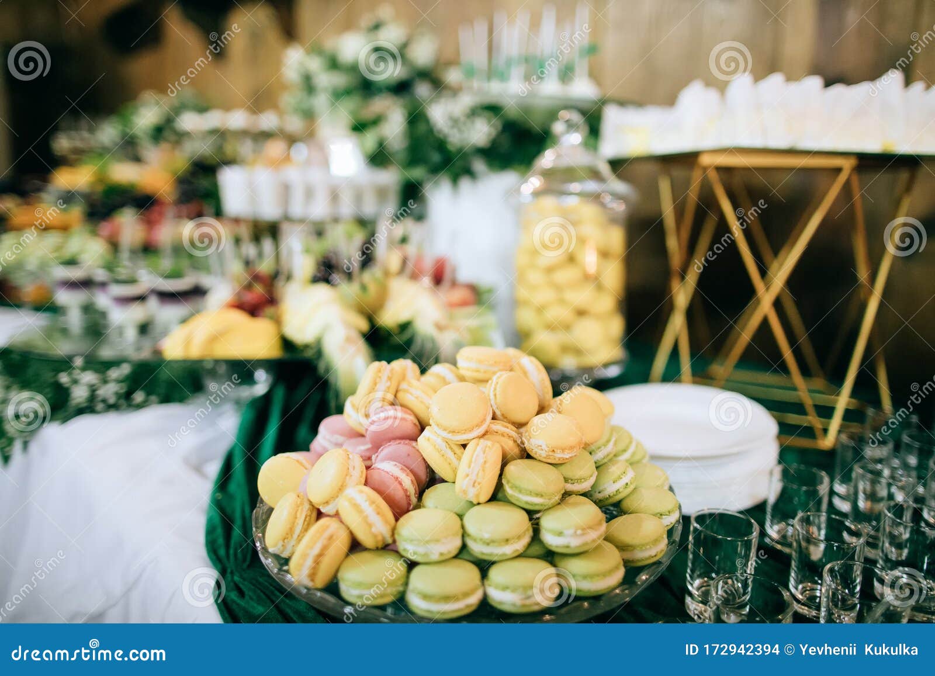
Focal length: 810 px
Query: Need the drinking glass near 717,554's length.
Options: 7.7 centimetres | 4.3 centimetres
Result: 7.7 centimetres
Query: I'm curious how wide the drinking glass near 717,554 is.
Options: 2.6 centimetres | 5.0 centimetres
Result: 5.0 centimetres
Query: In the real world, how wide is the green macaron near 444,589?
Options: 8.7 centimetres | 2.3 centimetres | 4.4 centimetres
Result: 4.4 centimetres
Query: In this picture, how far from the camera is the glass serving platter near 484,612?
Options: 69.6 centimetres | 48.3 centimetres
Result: 48.3 centimetres
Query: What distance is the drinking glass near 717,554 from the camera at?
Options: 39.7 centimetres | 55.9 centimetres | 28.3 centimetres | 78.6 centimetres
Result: 55.9 centimetres
